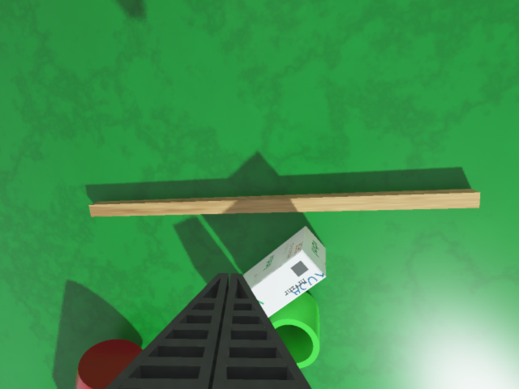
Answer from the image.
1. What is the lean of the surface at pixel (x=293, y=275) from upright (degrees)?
90°
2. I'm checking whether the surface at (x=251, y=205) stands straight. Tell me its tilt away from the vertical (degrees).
90°
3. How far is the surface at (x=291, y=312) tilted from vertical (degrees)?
1°
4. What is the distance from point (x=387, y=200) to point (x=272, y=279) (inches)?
3.7 inches
